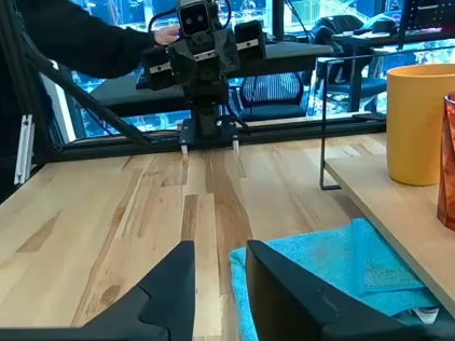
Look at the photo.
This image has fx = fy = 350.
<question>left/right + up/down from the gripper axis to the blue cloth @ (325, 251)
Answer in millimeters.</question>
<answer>Move the gripper 123 millimeters right and 121 millimeters down.</answer>
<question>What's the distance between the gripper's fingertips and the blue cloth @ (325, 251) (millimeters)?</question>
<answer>That's about 276 millimeters.</answer>
